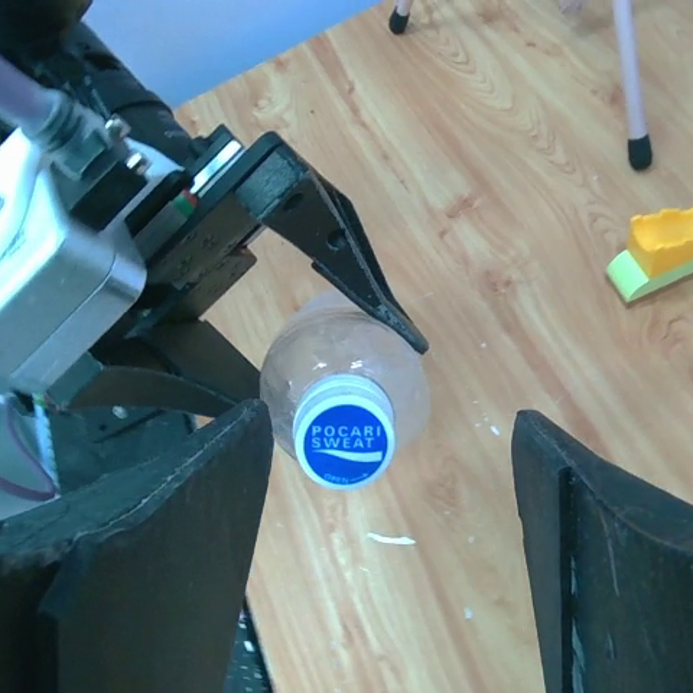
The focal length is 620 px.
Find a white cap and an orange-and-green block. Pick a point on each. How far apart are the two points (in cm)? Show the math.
White cap: at (345, 412), depth ~ 17.8 cm
Orange-and-green block: at (677, 237), depth ~ 43.4 cm
Gap in the image plane ~ 22.5 cm
Depth gap = 43.4 - 17.8 = 25.6 cm
Straight-line distance = sqrt(gap in the image plane**2 + depth gap**2) = sqrt(22.5**2 + 25.6**2) = 34.1 cm
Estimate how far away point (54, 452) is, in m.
0.52
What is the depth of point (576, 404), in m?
0.45
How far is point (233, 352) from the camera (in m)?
0.28
